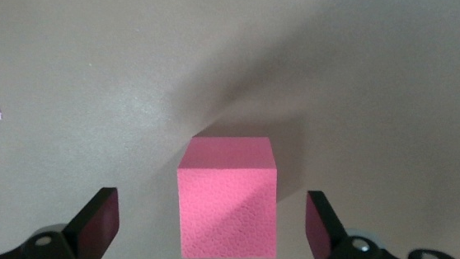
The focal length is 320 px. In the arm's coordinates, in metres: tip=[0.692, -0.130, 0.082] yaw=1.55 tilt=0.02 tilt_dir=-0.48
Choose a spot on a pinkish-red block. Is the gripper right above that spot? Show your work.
Pinkish-red block: at (227, 199)
Where the gripper would land: (215, 185)
Gap right in the picture ≈ 0.007 m
Gap up in the picture ≈ -0.009 m
Picture right, in the arm's axes = (cos(yaw), sin(yaw)) = (cos(1.55), sin(1.55)) = (0.021, 1.000)
Picture up, in the arm's axes = (-sin(yaw), cos(yaw)) = (-1.000, 0.021)
Move = gap right × picture right + gap up × picture up = 0.007 × (0.021, 1.000) + (-0.009) × (-1.000, 0.021) = (0.009, 0.007) m
New position = tip + move = (0.692, -0.130) + (0.009, 0.007) = (0.701, -0.123) m
Length of the move = √(0.009² + 0.007²) = 0.011 m
Lined up (within 0.02 m)? 0.011 < 0.02, so yes
